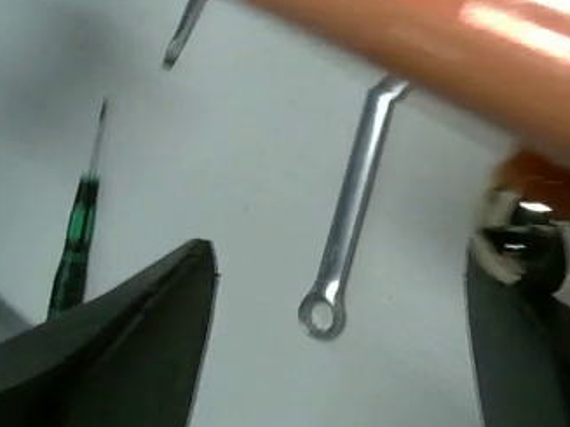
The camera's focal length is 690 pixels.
The screwdriver at pixel (x=67, y=291) is at a depth of 41 cm.
The off-center distance of the screwdriver at pixel (x=67, y=291) from the gripper centerline is 18 cm left.
For the fingertips to be even with the silver wrench at pixel (x=323, y=316), the arm must advance 8 cm.
